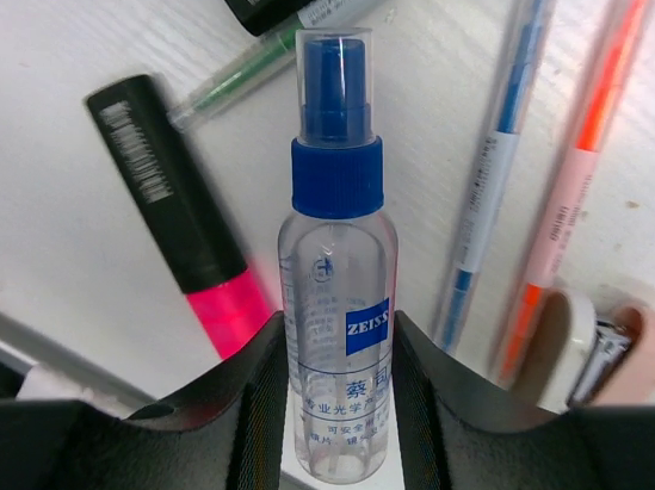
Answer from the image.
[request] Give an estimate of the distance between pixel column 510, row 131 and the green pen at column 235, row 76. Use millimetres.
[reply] They're about 86 millimeters apart.
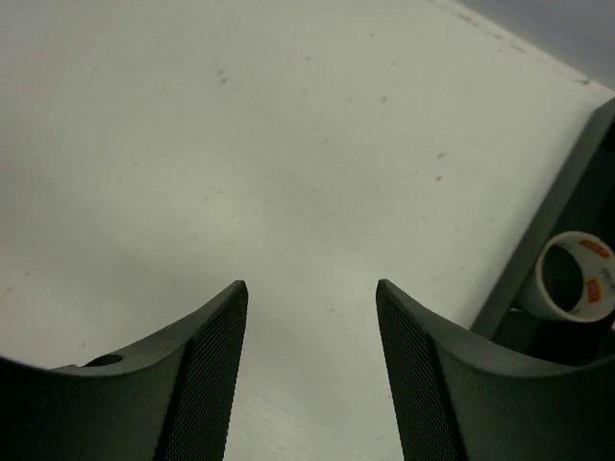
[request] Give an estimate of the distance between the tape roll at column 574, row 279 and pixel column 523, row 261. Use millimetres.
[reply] They're about 78 millimeters apart.
